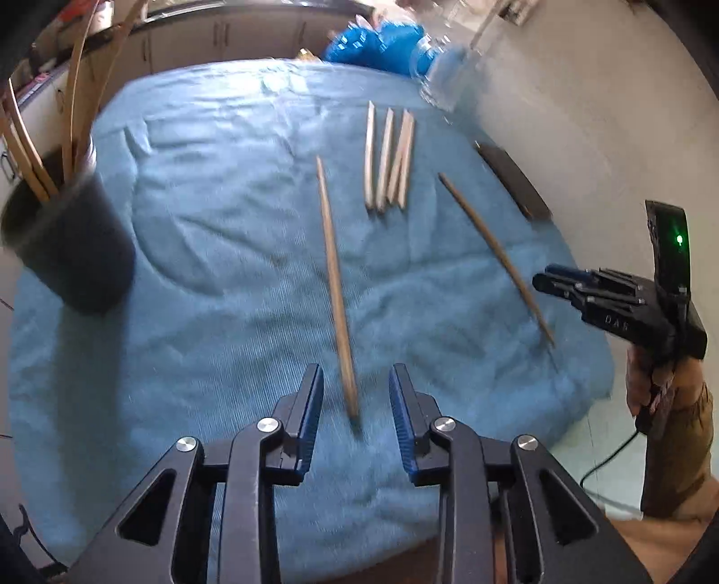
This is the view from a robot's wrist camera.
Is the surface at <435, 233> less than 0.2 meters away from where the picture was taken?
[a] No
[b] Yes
[a] No
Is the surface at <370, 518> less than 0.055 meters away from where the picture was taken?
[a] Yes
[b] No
[b] No
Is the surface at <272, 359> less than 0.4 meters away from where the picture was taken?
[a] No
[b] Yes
[b] Yes
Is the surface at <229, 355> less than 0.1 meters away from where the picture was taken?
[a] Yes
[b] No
[b] No
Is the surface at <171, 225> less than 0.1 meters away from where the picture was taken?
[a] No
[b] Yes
[a] No
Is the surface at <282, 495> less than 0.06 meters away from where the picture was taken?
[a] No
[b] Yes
[a] No
